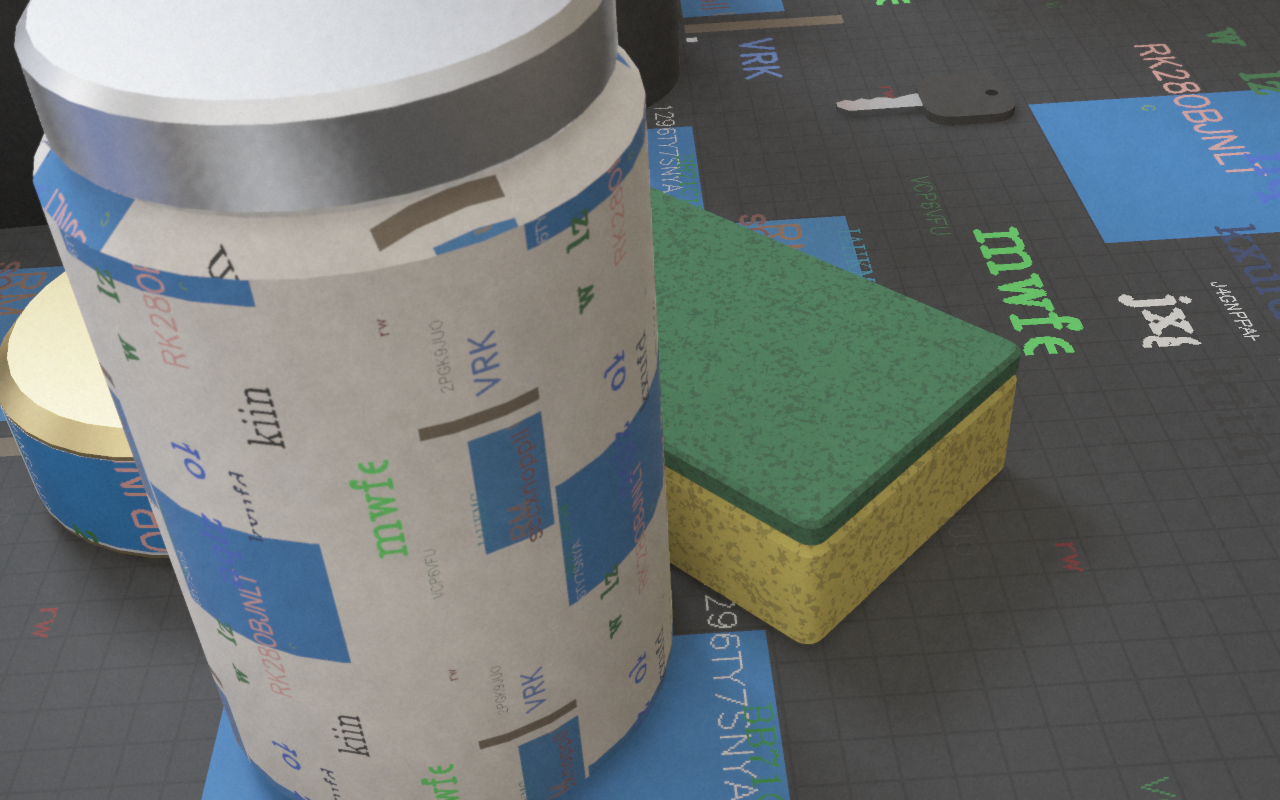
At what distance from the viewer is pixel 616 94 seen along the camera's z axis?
187 mm

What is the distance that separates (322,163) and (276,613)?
73mm

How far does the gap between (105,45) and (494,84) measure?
1.87 inches

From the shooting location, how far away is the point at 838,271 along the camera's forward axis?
30.2 centimetres

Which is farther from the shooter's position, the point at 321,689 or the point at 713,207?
the point at 713,207

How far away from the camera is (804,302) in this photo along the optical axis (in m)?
0.294

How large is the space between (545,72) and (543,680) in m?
0.095

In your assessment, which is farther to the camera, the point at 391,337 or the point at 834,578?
the point at 834,578

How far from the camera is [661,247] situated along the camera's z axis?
31.3 centimetres

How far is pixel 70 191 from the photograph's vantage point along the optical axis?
17.4 centimetres

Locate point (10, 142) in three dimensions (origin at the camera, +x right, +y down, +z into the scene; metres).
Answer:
(-0.171, -0.070, 0.382)

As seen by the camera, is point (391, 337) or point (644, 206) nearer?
point (391, 337)

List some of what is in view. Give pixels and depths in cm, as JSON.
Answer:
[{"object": "sponge", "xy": [810, 419], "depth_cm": 26.4}]

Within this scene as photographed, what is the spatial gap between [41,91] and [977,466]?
0.622 feet

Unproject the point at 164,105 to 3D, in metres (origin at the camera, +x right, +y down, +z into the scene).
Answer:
(-0.052, -0.032, 0.155)

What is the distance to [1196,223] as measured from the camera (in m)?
0.370

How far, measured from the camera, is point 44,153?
185mm

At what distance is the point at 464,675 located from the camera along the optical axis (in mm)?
207
